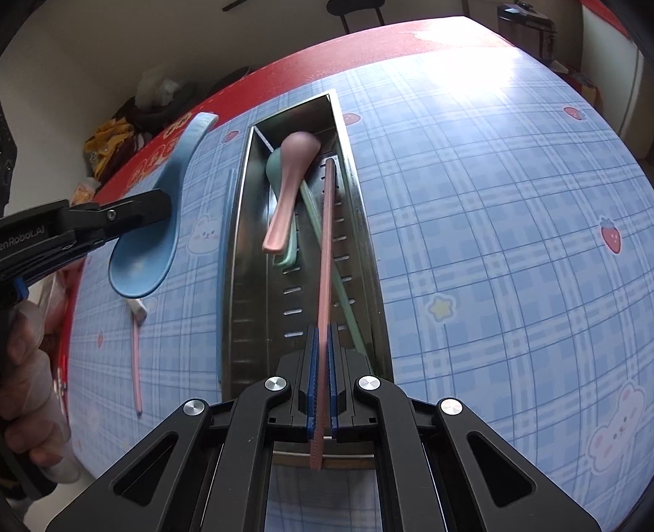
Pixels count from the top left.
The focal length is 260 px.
The camera is separated from pixel 358,314 by 15.8cm.
Measured from the camera, pixel 313,277 is 18.1cm away.
Pixel 454,356 has a depth from the camera of 12.9cm.
Measured from the camera, pixel 535,340 is 11.1cm away.
Pixel 281,292 sits 18.6cm from the camera.
